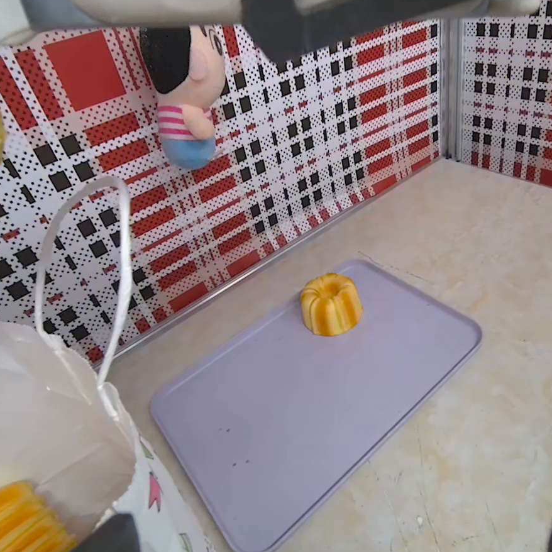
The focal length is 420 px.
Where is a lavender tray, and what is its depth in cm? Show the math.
Location: (281, 412)
Opposite edges: (197, 488), (408, 284)
Span in the image = sqrt((408 - 197)**2 + (488 - 284)**2) = 293 px
Physical span ~ 38.0 cm
Depth = focal length * physical span / span in the image = 420 * 38.0 / 293 = 54.5 cm
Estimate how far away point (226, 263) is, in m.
0.78
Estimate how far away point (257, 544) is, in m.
0.41
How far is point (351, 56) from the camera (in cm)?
76.7
